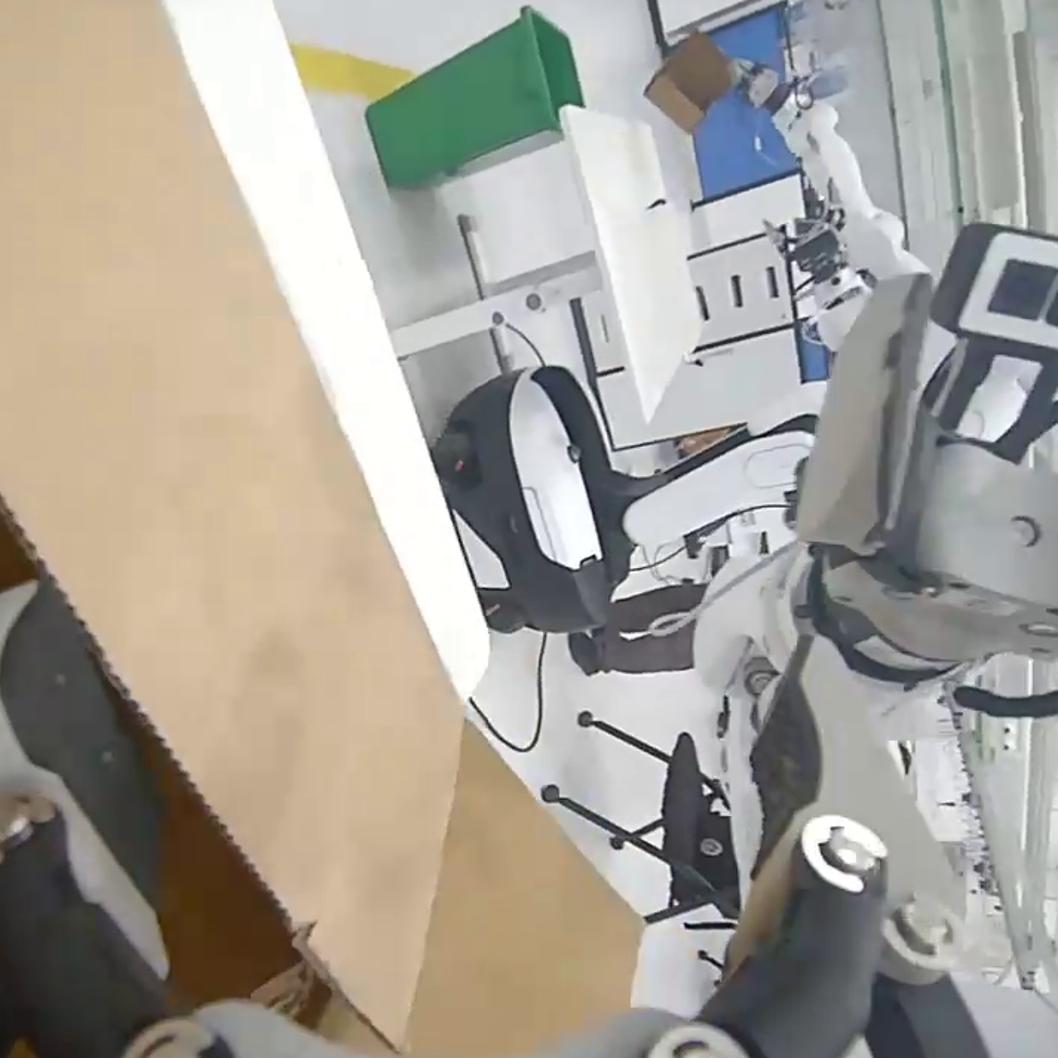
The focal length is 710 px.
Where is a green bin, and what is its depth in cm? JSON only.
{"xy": [506, 89], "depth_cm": 149.7}
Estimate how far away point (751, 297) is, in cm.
266.7
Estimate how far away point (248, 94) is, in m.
0.43
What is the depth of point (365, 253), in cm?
170.4
